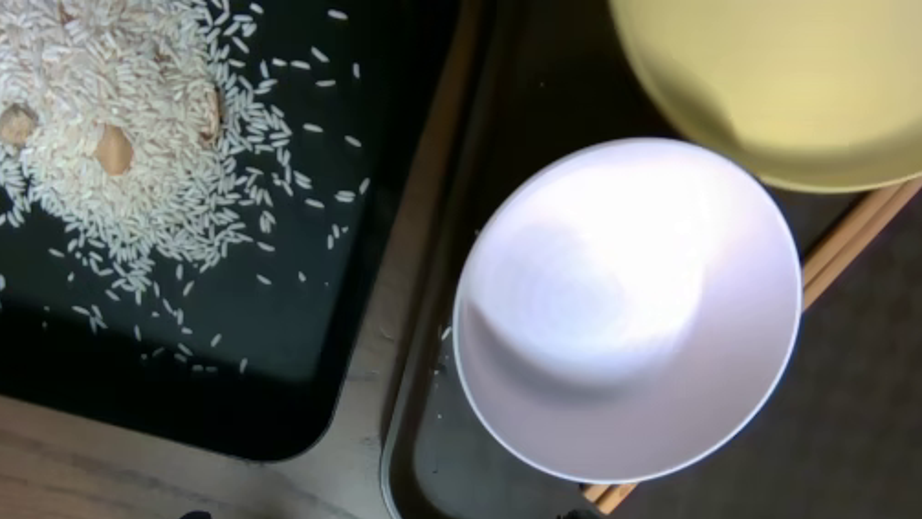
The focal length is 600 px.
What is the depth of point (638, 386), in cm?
24.7
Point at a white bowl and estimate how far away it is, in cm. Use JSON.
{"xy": [629, 303], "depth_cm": 24.3}
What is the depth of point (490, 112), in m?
0.224
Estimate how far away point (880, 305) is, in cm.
25.0
